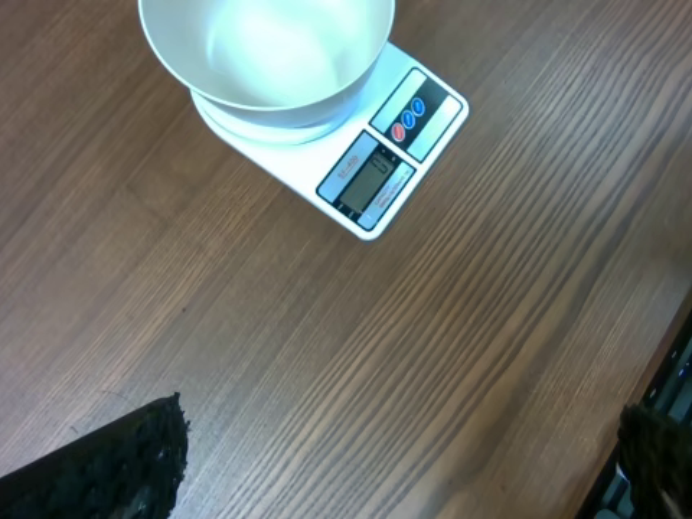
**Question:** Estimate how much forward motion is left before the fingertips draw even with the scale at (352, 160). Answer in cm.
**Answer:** Roughly 30.4 cm.

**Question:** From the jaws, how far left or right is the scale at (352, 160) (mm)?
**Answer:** 49 mm left or so.

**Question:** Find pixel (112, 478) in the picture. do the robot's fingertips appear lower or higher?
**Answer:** The robot's fingertips are higher in the picture.

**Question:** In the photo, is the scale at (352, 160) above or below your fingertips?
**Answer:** The scale at (352, 160) appears above the fingertips in the photo.

